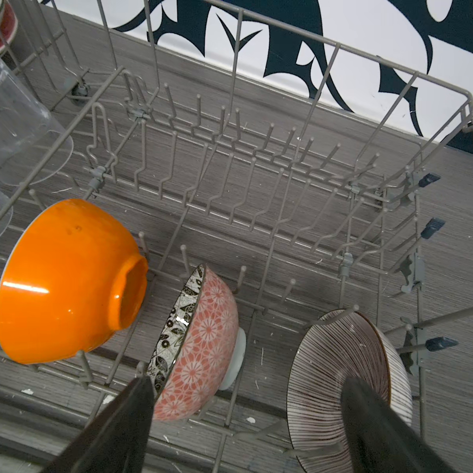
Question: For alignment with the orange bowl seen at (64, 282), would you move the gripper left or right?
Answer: Left

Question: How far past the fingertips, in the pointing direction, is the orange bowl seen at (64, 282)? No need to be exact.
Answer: 7 cm

